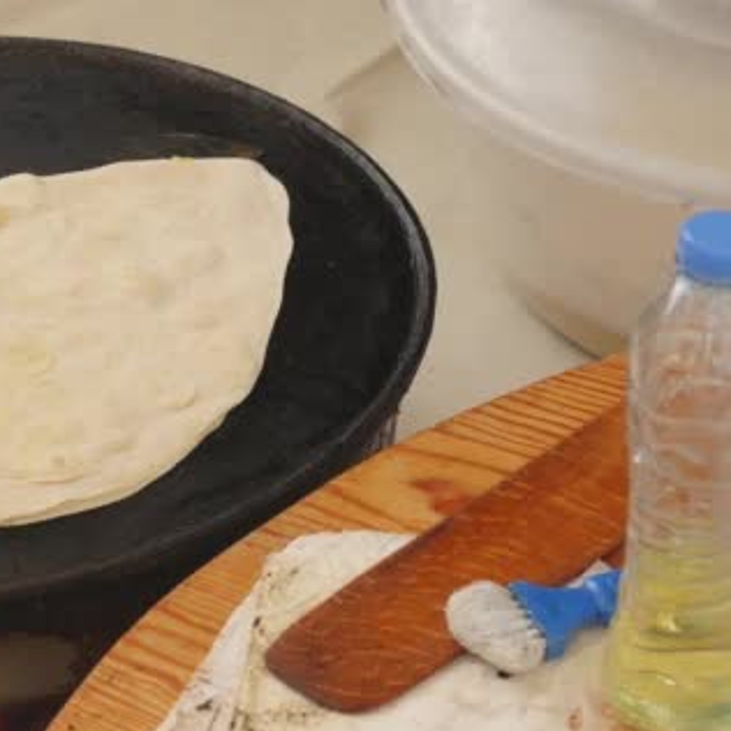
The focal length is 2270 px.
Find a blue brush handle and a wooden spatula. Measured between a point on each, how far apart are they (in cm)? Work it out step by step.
Blue brush handle: at (570, 609), depth ≈ 94.1 cm
Wooden spatula: at (456, 556), depth ≈ 98.9 cm
Gap in the image plane ≈ 4.3 cm
Depth gap = 98.9 − 94.1 = 4.8 cm
Distance = √(gap in the image plane² + depth gap²) = √(4.3² + 4.8²) = 6.4 cm
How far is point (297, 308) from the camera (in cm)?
124.1
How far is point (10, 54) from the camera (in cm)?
147.3
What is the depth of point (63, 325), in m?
1.230
